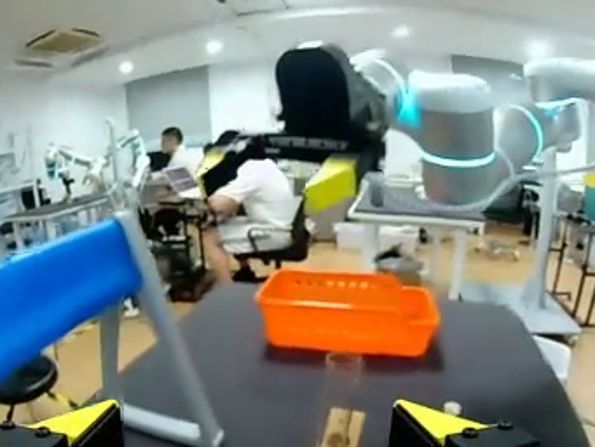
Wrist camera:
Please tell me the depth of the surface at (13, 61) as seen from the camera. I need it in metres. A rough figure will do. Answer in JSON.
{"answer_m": 3.2}
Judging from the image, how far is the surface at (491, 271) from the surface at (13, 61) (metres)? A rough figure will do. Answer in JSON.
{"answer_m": 5.8}
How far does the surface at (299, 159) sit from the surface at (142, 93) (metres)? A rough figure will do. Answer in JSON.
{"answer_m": 6.4}
